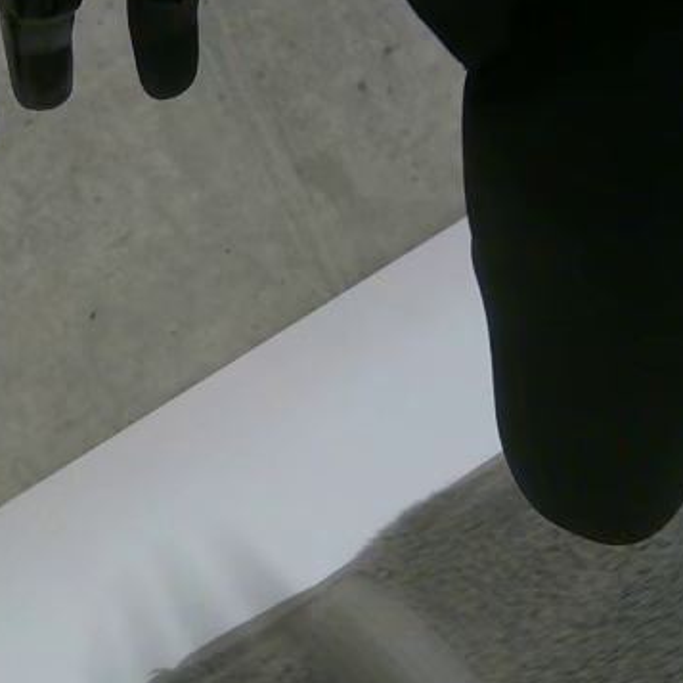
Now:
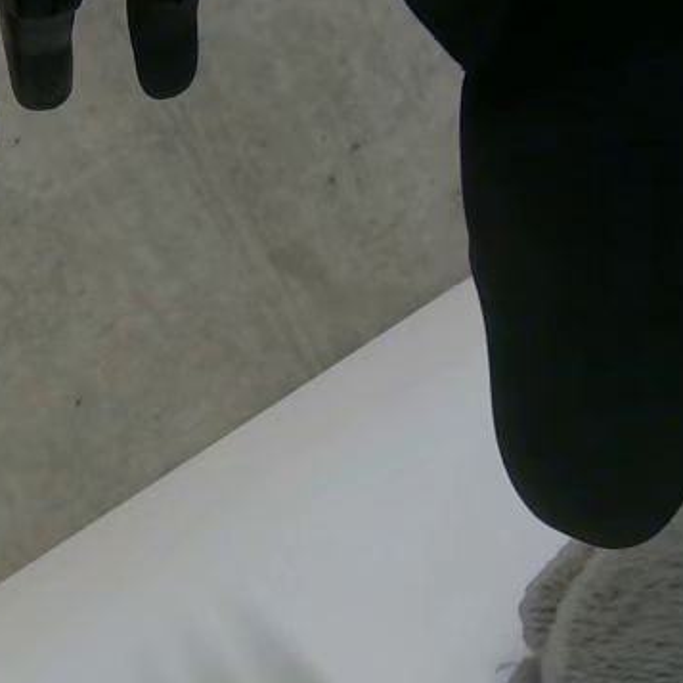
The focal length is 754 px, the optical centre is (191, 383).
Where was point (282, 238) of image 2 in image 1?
[308, 147]
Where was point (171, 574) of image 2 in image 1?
[189, 487]
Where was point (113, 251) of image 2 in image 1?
[131, 157]
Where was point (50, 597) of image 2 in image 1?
[64, 512]
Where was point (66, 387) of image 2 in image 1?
[80, 300]
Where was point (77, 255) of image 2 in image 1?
[93, 160]
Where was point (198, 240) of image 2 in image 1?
[220, 147]
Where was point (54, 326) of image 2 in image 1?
[69, 235]
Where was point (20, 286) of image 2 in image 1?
[33, 191]
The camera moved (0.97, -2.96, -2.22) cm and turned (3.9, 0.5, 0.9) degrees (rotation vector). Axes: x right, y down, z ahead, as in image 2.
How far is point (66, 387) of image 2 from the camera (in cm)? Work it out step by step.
Same point in image 1: (80, 300)
Lens distortion: small
With the camera's turn undone = (80, 300) rotated by (-3.9, -0.5, -0.9) degrees = (73, 353)
Disparity in y = 353 - 387 = -34 px
Pixels from centre = 353 - 383 = -30 px
Depth = (focal length · move down - pixels from centre · move ahead) / disparity = (754 · (-2.96) - (-30) · (-2.22)) / (-34) = (-2231.84 - 66.6) / (-34) = -2298.44 / (-34) = 67.6 cm
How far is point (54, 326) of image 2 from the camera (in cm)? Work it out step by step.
Same point in image 1: (69, 235)
Lens distortion: small
With the camera's turn undone = (69, 235) rotated by (-3.9, -0.5, -0.9) degrees = (62, 289)
Disparity in y = 289 - 326 = -37 px
Pixels from centre = 289 - 383 = -94 px
Depth = (focal length · move down - pixels from centre · move ahead) / disparity = (754 · (-2.96) - (-94) · (-2.22)) / (-37) = (-2231.84 - 208.68) / (-37) = -2440.52 / (-37) = 66.0 cm
